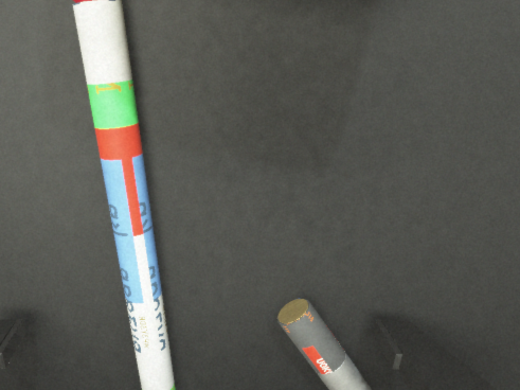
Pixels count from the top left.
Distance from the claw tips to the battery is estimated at 3.8 centimetres.
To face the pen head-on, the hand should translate 1.8 centimetres to the left and 4.4 centimetres up.
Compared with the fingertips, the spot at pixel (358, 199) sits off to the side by 4.1 centimetres to the right.
